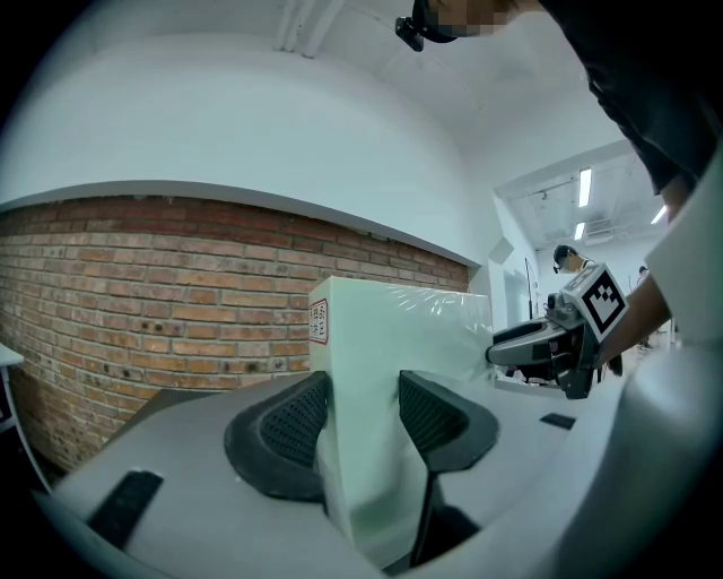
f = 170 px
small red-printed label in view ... Yes
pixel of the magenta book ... Not visible
